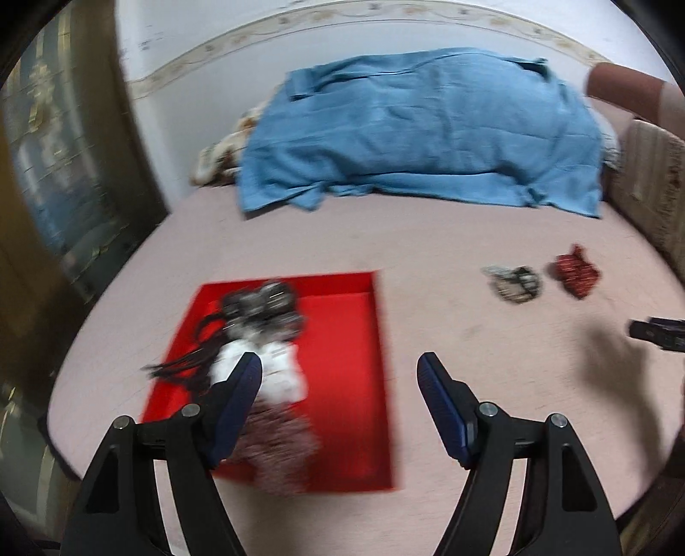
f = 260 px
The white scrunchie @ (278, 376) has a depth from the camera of 9 inches.
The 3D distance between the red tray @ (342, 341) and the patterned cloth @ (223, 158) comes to 25 inches.
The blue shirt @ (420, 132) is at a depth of 19 inches.
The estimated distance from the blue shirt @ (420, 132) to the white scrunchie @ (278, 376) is 21 inches.
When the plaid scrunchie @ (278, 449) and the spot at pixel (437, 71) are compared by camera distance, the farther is the spot at pixel (437, 71).
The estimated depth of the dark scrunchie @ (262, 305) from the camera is 11 inches.
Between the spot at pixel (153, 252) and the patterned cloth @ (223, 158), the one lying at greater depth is the patterned cloth @ (223, 158).
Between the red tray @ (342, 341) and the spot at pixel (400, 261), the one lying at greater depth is the spot at pixel (400, 261).
